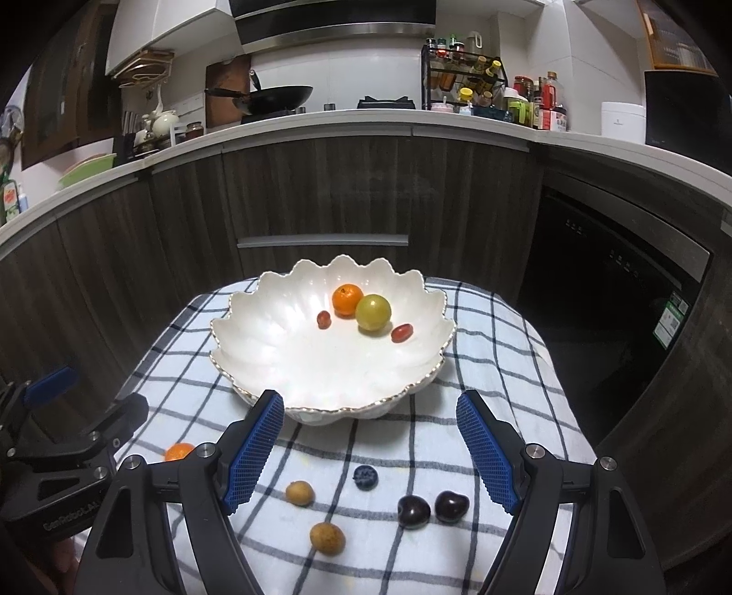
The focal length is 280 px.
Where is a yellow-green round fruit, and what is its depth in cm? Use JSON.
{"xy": [372, 311], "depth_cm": 35.9}
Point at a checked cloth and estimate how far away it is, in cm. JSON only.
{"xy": [415, 447], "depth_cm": 24.8}
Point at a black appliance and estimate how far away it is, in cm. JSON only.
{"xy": [611, 286], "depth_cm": 41.1}
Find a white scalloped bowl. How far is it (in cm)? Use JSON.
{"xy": [336, 372], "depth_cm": 32.5}
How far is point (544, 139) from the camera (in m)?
0.551
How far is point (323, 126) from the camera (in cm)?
65.8
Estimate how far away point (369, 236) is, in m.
0.855
